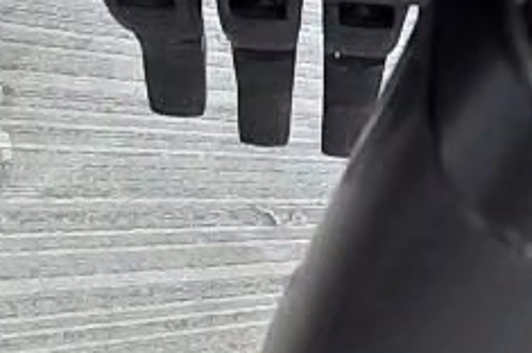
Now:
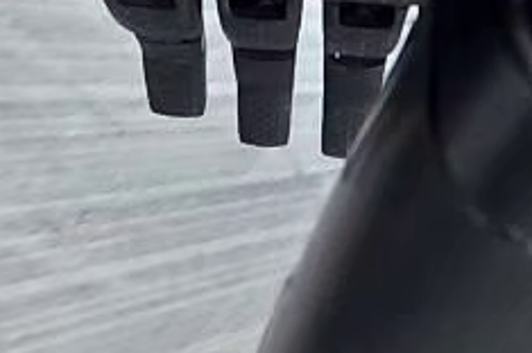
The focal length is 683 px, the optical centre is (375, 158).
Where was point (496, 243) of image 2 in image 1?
on the gripper
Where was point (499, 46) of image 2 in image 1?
on the gripper
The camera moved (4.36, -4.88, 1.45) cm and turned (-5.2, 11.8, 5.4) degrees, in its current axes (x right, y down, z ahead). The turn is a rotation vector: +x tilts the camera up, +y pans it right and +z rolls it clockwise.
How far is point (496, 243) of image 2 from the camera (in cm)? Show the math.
Match in image 1: it moves with the camera, so can't triangulate
Estimated depth ≈ 6.1 cm
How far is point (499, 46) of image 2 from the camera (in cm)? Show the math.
Match in image 1: it moves with the camera, so can't triangulate
Estimated depth ≈ 5.7 cm
